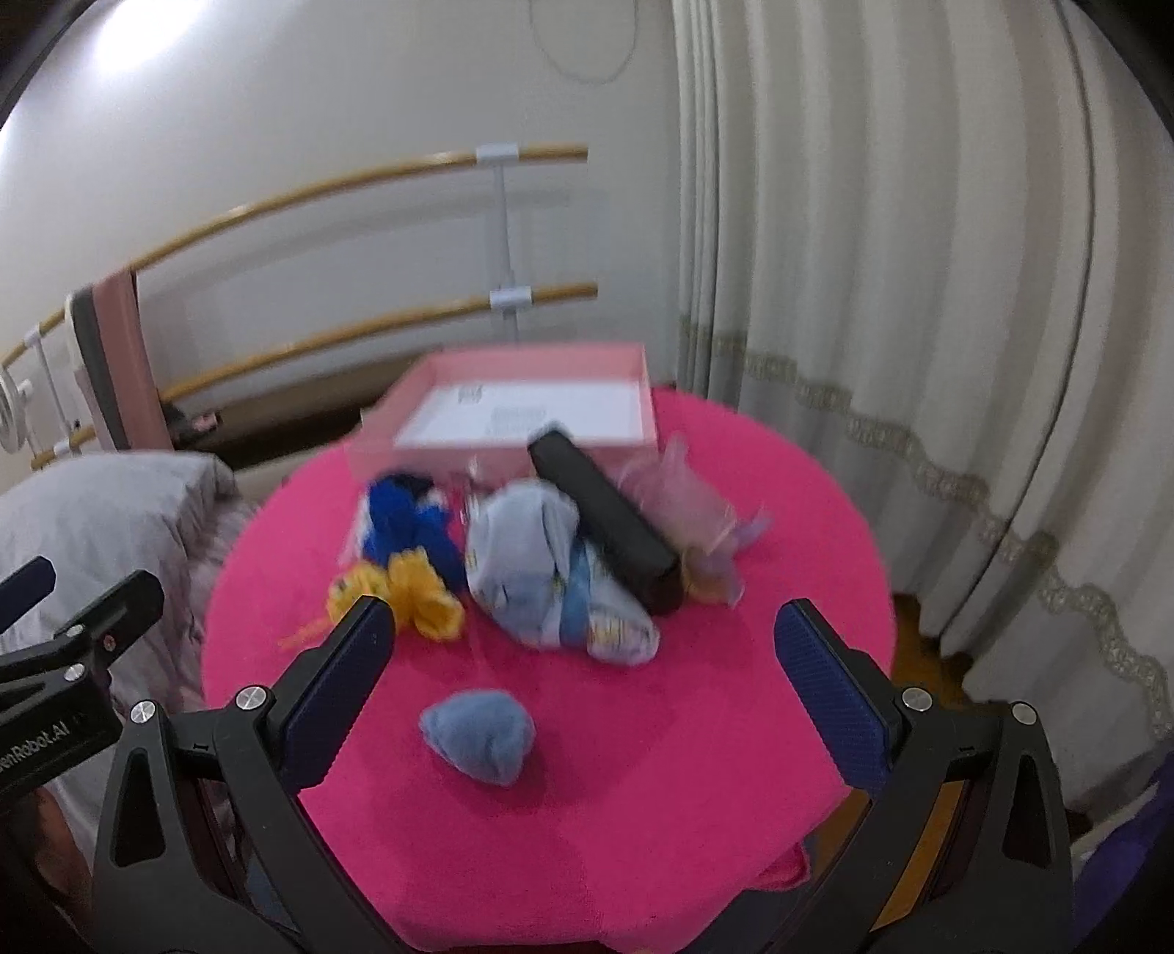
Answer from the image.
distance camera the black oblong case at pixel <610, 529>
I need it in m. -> 0.282
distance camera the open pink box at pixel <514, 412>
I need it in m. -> 0.549
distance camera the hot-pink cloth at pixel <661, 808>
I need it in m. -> 0.191
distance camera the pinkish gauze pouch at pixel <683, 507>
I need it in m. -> 0.274
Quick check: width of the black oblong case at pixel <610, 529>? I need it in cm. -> 3.9
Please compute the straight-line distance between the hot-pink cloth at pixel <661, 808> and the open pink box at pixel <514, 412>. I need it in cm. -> 45.6
